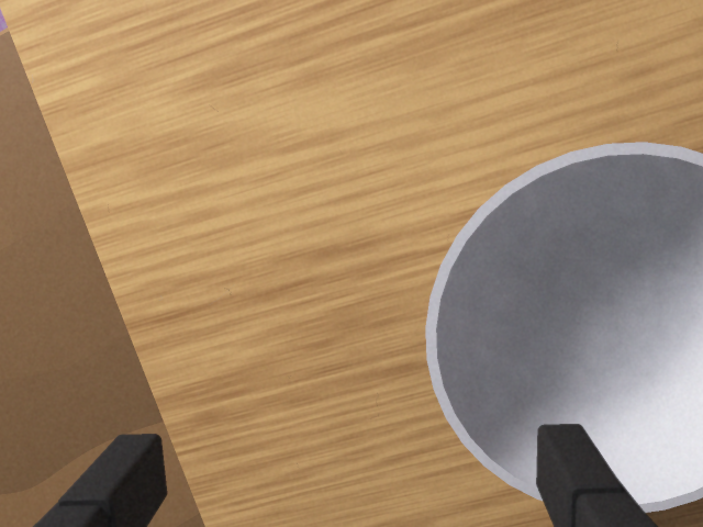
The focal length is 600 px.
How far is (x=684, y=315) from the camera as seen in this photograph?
0.185 meters

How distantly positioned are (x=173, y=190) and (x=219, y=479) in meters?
0.106

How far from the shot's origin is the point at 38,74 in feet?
0.674

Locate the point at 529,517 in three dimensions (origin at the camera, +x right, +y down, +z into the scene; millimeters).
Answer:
(63, 90, 211)

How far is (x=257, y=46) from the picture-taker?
0.632 ft

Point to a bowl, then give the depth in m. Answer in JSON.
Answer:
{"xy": [628, 320], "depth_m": 0.188}

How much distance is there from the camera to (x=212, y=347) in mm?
216

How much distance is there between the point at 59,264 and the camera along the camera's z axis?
0.716 feet

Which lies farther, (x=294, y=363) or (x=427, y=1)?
(x=294, y=363)

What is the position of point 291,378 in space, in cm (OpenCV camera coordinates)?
(-2.1, 4.0, 21.4)

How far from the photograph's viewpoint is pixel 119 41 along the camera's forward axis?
19.9cm

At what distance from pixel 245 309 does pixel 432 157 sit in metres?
0.082

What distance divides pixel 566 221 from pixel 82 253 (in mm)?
163

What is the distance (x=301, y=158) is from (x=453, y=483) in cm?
12.5

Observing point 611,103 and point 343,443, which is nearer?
point 611,103

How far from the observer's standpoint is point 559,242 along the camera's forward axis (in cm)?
18.6

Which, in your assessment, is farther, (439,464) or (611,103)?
(439,464)

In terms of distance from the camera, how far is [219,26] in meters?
0.193
